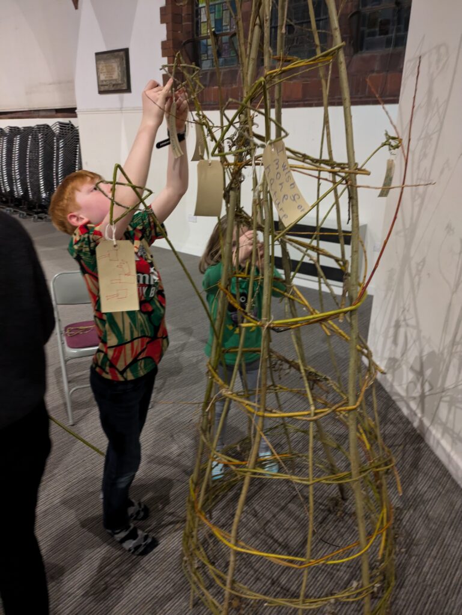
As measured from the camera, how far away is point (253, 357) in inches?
56.3

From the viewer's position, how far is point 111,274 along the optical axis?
33.9 inches

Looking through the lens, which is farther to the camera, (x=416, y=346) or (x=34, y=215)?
(x=34, y=215)

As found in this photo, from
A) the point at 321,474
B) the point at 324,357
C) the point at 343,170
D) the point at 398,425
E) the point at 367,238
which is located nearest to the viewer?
the point at 343,170

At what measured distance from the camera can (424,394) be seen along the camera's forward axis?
70.7 inches

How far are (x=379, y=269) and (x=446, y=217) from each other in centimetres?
65

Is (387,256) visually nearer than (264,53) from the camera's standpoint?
No

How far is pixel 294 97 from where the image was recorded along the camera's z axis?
11.2 feet

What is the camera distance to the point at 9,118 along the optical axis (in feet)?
22.4

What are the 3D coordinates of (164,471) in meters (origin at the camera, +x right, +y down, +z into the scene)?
(-0.24, 0.61, 1.66)

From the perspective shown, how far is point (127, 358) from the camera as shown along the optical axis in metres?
1.12

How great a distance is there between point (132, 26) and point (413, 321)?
390 centimetres

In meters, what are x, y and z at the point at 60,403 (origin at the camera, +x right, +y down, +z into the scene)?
(-0.79, 0.44, 2.08)

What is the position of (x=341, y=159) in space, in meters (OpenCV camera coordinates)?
(0.80, -1.07, 3.23)

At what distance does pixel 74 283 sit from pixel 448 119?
159 cm

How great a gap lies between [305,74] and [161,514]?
324cm

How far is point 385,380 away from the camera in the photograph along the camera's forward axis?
2146 millimetres

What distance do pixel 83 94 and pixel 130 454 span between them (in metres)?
4.86

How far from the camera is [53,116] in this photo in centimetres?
602

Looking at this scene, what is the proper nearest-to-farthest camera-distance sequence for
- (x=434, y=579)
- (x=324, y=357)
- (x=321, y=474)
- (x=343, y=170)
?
1. (x=343, y=170)
2. (x=434, y=579)
3. (x=321, y=474)
4. (x=324, y=357)

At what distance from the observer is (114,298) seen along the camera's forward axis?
0.86m

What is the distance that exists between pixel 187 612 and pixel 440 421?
1.11 metres

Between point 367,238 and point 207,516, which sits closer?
point 207,516
